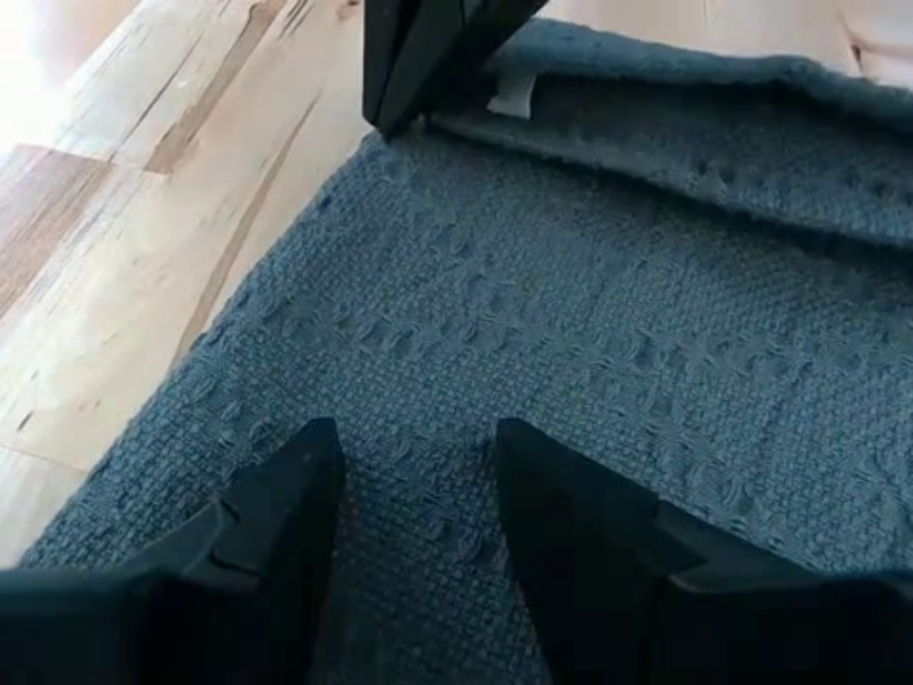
shift to point the gripper at the small white label near (x=516, y=84) = right by 2.7 centimeters, up by 6.5 centimeters
claw alignment to the textured weave near (x=651, y=269) = right by 4.8 centimeters, up by 2.7 centimeters
forward end effector travel left to the small white label near (x=516, y=84) = 7.0 centimeters
the textured weave near (x=651, y=269) depth along approach from fingertips = 2.8 centimeters
